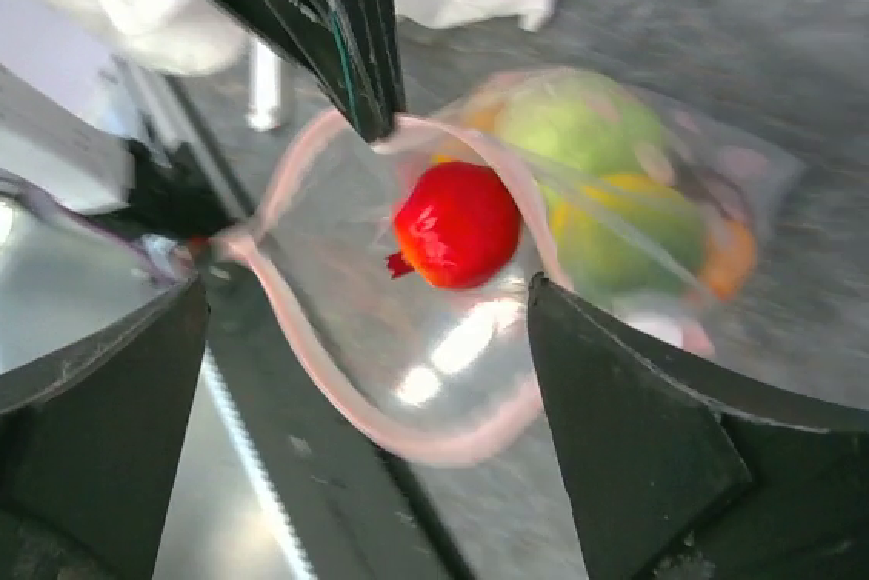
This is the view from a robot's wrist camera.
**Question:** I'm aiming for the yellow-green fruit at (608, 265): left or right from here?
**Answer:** right

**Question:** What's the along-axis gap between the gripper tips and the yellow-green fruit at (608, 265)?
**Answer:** around 3.0 in

